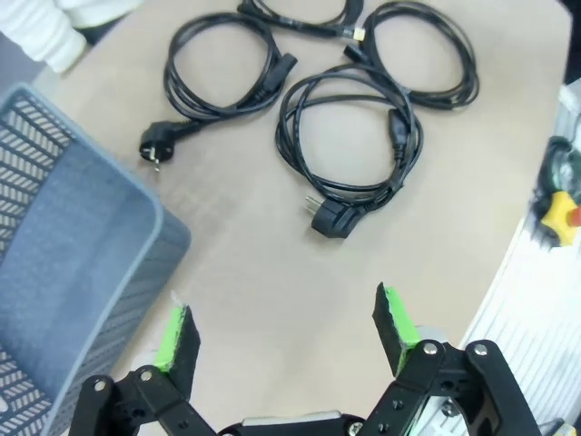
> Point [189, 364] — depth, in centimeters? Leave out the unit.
11.7
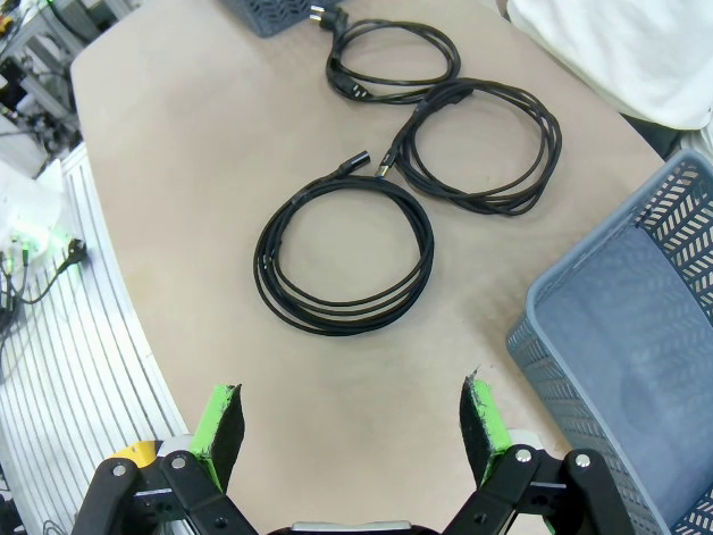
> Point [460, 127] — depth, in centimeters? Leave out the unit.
42.2
